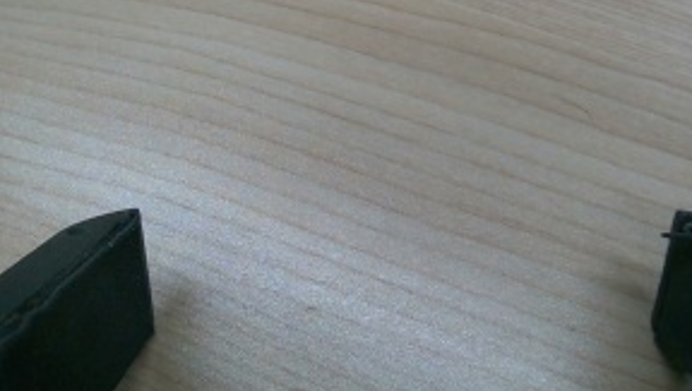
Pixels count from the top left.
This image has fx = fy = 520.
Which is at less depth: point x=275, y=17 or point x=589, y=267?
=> Point x=589, y=267
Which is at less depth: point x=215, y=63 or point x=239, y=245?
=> Point x=239, y=245
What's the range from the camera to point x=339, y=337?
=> About 9.6 cm
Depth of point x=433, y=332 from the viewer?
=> About 9.6 cm
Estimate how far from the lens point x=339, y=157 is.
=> About 11.2 cm
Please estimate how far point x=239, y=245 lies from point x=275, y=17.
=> About 6.1 cm
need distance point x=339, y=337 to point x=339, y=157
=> About 3.8 cm
